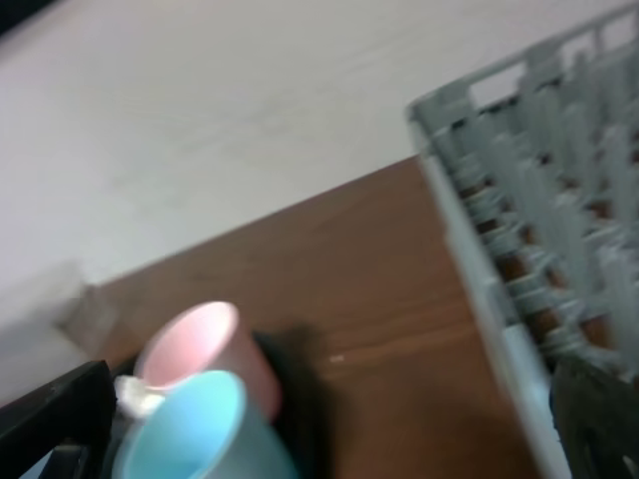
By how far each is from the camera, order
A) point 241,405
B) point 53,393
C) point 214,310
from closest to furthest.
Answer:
point 53,393, point 241,405, point 214,310

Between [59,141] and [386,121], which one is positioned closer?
[386,121]

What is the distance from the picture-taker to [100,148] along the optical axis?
0.636 meters

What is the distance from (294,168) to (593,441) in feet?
1.861

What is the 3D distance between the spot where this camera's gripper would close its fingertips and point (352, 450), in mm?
209

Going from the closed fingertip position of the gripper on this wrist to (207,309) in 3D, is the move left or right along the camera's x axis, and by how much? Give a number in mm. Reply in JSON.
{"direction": "left", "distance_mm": 87}

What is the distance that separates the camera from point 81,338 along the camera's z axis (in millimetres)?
553

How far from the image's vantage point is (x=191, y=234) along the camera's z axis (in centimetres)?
70.3

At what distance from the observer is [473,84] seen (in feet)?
1.459

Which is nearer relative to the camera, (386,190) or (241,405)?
(241,405)

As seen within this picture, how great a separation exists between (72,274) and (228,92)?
31.2cm

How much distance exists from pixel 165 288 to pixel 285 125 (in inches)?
11.35

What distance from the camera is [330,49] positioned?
53.2cm

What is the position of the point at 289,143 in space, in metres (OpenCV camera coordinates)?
(-0.041, -0.134, 0.602)

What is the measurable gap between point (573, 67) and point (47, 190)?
73.4 cm

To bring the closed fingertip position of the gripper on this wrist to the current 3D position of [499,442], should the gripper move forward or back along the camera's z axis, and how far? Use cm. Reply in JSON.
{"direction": "forward", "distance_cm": 14.2}

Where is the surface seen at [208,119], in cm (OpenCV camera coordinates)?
(-15.2, -16.6, 59.6)

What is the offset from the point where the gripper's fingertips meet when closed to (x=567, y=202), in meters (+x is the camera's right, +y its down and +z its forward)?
(0.133, -0.054, 0.135)

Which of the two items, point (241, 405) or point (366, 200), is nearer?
point (241, 405)

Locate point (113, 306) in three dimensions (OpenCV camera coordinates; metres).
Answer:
(-0.313, 0.102, 0.665)

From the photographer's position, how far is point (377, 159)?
23.71 inches

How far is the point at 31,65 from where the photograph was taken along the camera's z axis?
0.583 m

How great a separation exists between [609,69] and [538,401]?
1.258ft

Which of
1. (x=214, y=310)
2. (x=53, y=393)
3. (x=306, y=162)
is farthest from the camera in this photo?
(x=306, y=162)

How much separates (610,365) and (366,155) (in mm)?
427

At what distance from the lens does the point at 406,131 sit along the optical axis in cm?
57.7

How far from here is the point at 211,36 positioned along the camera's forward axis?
53.9 cm
